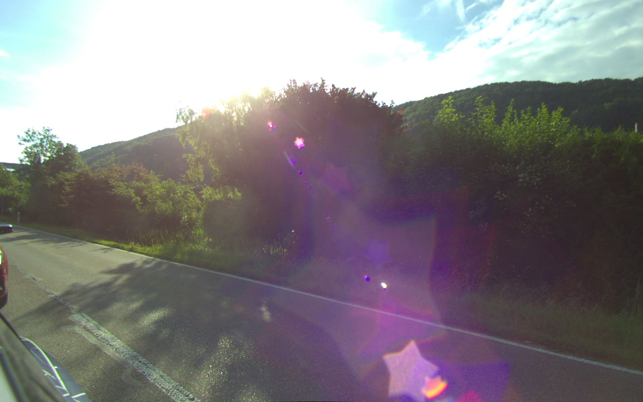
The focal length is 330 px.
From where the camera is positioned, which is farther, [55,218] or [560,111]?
[55,218]

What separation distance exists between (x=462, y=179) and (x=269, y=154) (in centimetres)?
605

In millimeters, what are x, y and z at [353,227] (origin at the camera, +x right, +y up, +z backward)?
(1217, -888, -11026)

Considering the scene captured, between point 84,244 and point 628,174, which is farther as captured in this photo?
point 84,244

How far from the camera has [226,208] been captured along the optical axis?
1524cm

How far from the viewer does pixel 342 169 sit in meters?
10.9

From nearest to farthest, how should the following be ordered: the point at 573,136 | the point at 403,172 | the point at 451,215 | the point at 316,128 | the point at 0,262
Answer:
the point at 0,262 < the point at 573,136 < the point at 451,215 < the point at 403,172 < the point at 316,128

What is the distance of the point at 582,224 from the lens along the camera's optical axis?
283 inches

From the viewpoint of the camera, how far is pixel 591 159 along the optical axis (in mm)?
7060

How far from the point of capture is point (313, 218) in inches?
477

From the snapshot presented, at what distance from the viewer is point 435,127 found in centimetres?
951

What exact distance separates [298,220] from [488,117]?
21.4 ft

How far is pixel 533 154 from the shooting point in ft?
23.8

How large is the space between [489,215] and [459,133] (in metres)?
2.20

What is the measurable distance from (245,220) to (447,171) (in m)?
7.27

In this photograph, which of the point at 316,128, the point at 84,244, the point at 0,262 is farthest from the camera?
the point at 84,244

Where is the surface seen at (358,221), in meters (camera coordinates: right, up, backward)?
(1.37, -0.68, -10.86)

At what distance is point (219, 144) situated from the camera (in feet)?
55.0

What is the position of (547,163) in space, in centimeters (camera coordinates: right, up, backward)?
(477, 72, -690)

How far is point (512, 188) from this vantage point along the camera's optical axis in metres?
7.83

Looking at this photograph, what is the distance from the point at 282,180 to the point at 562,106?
25.5 feet

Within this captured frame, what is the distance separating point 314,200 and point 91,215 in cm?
2142

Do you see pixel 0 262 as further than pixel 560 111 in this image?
No
